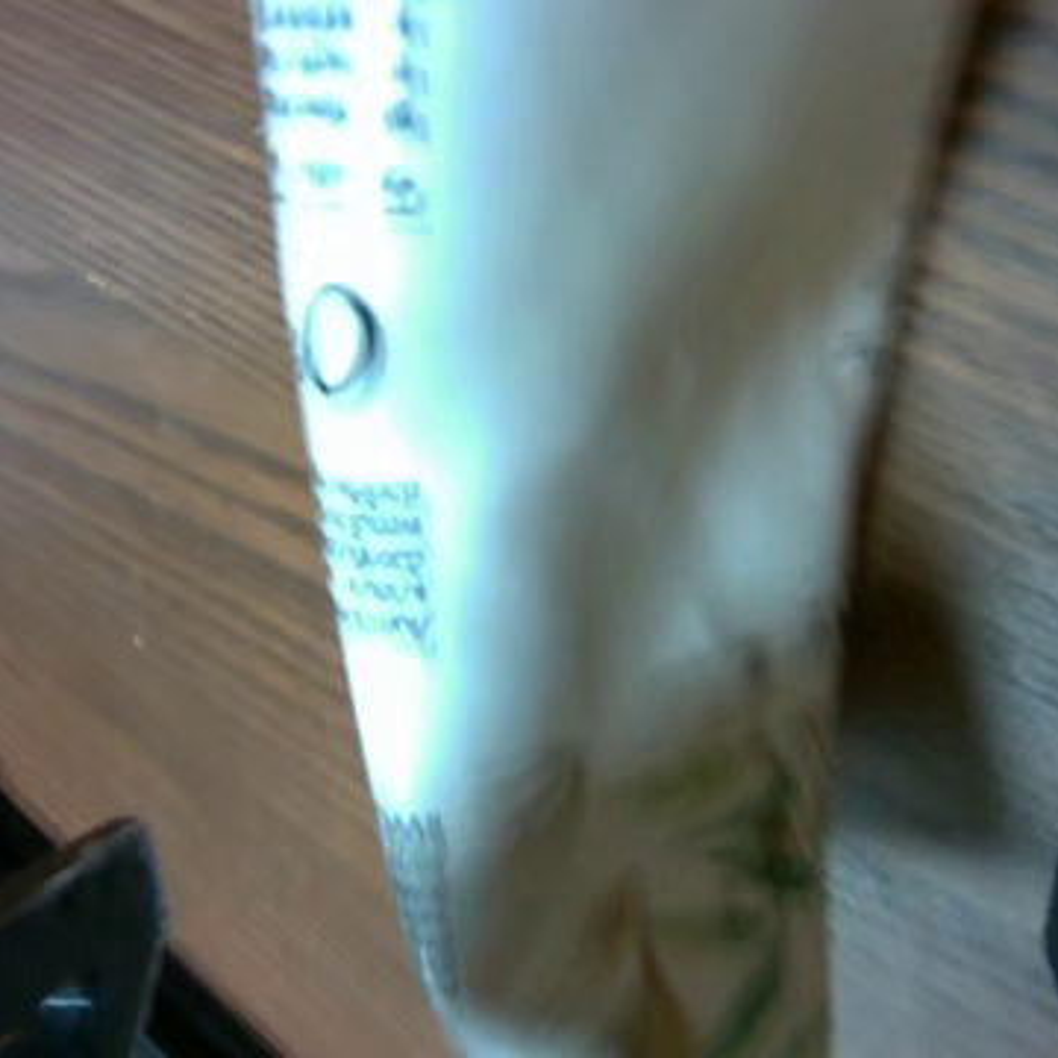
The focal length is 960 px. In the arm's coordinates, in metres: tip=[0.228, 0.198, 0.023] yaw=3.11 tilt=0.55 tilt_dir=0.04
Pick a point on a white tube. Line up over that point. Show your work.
White tube: pixel (598, 177)
Spot straight below the gripper: (597, 874)
Gap right in the image ~ -0.003 m
Gap up in the image ~ 0.066 m
Image right, in the arm's axes = (cos(yaw), sin(yaw)) = (cos(3.11), sin(3.11)) = (-1.000, 0.032)
Image up, in the arm's axes = (-sin(yaw), cos(yaw)) = (-0.032, -1.000)
Move = gap right * image right + gap up * image up = -0.003 * (-1.000, 0.032) + 0.066 * (-0.032, -1.000) = (0.001, -0.066) m
New position = tip + move = (0.228, 0.198) + (0.001, -0.066) = (0.229, 0.132) m
Length of the move = sqrt(0.001**2 + (-0.066)**2) = 0.066 m
Lined up before moving (within 0.02 m)? 0.066 >= 0.02, so no
